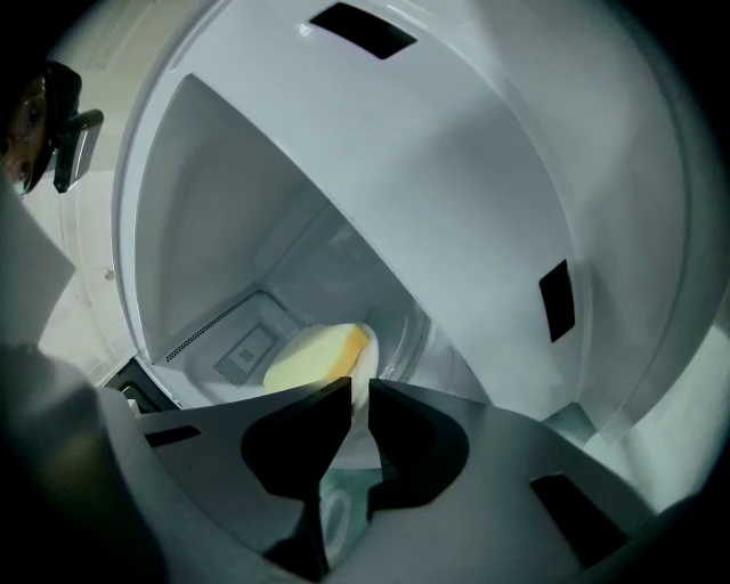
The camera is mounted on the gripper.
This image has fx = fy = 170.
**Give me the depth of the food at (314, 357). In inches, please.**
Close to 6.1in.

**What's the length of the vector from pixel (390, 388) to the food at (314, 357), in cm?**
That's roughly 9.2cm.

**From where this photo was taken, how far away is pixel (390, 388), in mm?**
Its depth is about 86mm.

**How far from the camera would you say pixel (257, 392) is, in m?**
I'd estimate 0.235m.

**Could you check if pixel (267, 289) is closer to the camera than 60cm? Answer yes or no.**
Yes

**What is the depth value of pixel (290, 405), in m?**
Depth: 0.062m.

